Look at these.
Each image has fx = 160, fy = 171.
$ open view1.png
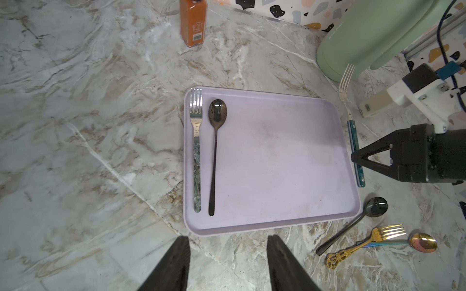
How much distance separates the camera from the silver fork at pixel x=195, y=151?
about 11.7in
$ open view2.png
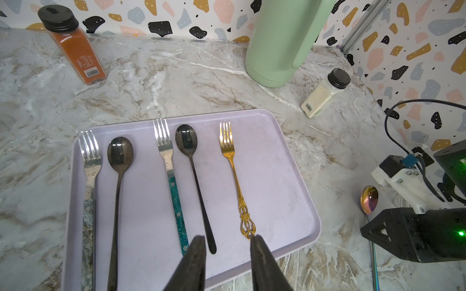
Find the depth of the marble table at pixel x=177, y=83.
about 14.4in
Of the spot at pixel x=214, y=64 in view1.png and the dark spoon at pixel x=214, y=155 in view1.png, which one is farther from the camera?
the spot at pixel x=214, y=64 in view1.png
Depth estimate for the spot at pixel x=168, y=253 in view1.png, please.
about 3.0in
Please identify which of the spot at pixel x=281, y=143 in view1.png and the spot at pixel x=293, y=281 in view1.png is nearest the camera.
the spot at pixel x=293, y=281 in view1.png
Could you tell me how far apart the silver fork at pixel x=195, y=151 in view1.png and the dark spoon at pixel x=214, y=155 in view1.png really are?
about 1.4in
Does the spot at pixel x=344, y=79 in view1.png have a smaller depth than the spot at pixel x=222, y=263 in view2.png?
no
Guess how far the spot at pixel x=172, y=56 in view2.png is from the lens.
about 15.5in
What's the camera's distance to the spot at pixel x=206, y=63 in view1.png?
about 14.3in
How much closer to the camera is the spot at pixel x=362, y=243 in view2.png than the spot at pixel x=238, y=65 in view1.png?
3.1in
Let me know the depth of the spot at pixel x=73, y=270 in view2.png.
about 8.0in
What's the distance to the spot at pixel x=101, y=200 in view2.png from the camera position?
about 9.5in
